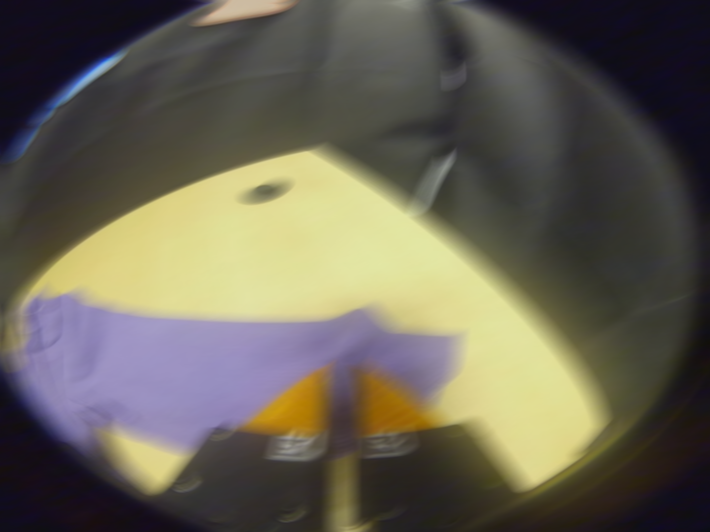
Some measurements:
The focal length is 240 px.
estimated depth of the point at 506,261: 18.6 inches
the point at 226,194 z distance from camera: 12.9 inches
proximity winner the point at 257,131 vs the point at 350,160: the point at 257,131
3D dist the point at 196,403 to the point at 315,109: 20.7 inches
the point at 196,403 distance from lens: 4.2 inches
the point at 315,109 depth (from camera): 14.4 inches
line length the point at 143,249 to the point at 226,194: 6.7 inches
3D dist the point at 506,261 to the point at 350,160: 17.4 inches
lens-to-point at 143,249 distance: 9.7 inches
